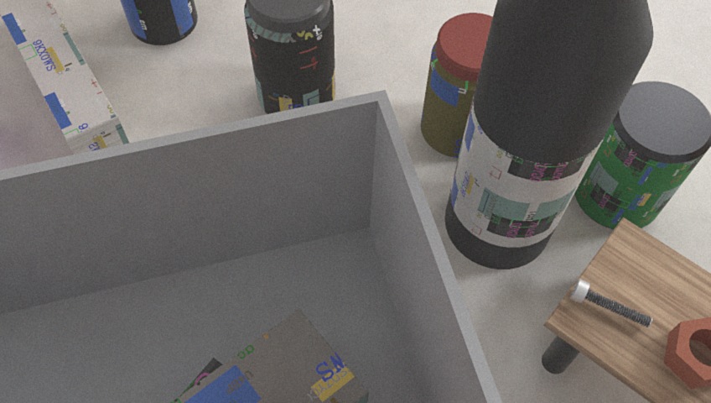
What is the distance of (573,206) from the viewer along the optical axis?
2.008 ft

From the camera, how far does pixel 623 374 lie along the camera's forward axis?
469 millimetres

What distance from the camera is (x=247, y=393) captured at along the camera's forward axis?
45.2cm

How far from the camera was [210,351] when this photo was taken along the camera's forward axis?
0.54 m

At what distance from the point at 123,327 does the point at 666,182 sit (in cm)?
42.0

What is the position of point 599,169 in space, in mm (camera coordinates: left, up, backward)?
(-189, 25, -560)

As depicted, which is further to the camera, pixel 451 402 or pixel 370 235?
pixel 370 235

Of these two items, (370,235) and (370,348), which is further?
(370,235)

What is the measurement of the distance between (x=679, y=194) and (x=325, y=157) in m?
0.33

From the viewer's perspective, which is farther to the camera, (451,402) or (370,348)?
(370,348)

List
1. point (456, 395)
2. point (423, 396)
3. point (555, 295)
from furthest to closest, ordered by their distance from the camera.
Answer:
point (555, 295)
point (423, 396)
point (456, 395)

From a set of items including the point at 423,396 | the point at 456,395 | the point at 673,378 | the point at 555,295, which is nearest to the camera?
the point at 456,395

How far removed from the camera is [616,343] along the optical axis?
1.571 feet

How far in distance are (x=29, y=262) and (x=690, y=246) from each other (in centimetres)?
51.0

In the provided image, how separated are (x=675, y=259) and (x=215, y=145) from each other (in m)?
0.33

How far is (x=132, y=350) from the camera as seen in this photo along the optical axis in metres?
0.54

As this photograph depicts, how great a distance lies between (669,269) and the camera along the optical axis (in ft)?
1.66

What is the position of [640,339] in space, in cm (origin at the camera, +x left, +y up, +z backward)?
(-18.9, -9.2, -48.1)

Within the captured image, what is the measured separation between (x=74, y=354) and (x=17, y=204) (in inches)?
5.81

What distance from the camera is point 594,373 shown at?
0.54 m

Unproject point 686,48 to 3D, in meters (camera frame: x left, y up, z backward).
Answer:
(-0.322, 0.149, -0.703)

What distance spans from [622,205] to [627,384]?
153 mm

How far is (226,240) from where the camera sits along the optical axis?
551mm
